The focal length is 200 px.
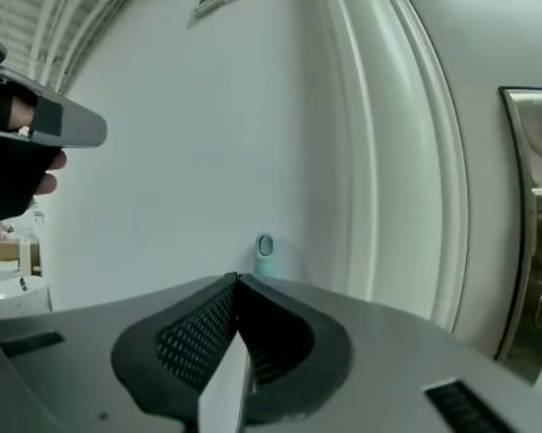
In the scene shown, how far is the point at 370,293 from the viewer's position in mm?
160

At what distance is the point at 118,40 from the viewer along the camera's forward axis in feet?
1.76

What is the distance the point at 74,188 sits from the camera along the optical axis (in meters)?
0.62

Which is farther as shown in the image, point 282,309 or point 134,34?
point 134,34

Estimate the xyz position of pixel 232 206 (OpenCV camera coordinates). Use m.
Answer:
(-0.045, -0.011, 0.236)

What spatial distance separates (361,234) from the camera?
0.16 meters

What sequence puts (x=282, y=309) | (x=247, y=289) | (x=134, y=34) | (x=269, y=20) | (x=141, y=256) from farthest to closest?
(x=134, y=34)
(x=141, y=256)
(x=269, y=20)
(x=247, y=289)
(x=282, y=309)

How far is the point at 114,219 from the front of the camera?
1.265 ft

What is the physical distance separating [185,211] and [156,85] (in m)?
0.31

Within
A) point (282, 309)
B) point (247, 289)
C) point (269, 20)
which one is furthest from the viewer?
point (269, 20)

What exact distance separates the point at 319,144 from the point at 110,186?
506 mm

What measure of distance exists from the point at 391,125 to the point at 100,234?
2.128 feet

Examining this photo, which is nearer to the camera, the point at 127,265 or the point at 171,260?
the point at 171,260

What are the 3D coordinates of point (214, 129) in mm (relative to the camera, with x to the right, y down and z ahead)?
(-77, -121, 249)

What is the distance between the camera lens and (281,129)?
0.21m

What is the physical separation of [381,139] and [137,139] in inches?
17.58

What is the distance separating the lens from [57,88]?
1.14 metres

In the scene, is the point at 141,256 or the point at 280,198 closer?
the point at 280,198

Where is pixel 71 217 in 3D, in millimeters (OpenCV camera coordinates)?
(-851, 50, 612)

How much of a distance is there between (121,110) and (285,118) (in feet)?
1.70

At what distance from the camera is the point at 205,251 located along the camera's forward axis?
0.829 feet

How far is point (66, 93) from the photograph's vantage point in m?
1.24

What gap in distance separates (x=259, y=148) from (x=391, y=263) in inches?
6.84
